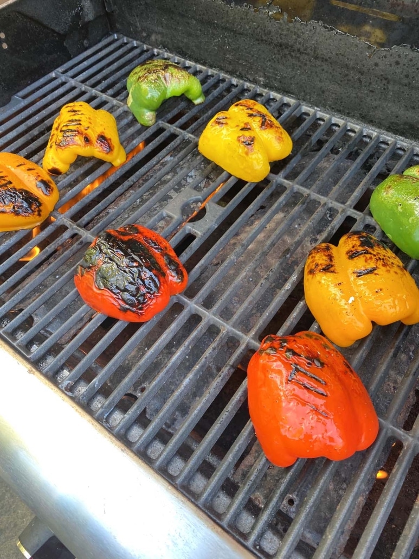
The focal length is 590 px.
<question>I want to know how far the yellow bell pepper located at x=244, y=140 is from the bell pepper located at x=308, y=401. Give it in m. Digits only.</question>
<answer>0.263</answer>
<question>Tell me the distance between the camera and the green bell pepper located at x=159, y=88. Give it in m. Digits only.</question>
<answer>0.617</answer>
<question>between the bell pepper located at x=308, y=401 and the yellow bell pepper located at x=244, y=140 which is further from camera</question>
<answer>yellow bell pepper</answer>
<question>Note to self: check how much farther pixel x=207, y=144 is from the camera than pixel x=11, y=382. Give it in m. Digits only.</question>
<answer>0.135</answer>
